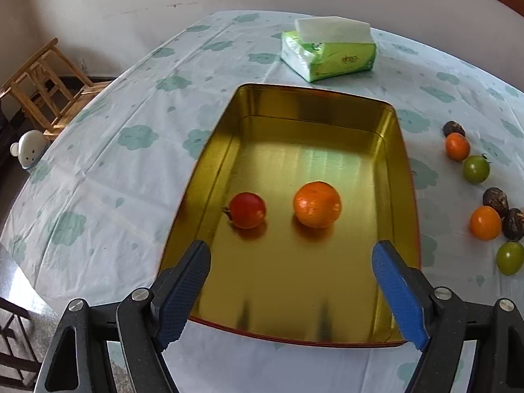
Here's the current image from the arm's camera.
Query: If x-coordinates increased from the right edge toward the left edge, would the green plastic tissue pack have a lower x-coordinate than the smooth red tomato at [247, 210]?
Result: yes
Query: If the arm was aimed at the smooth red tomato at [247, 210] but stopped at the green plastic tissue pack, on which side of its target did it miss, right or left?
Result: right
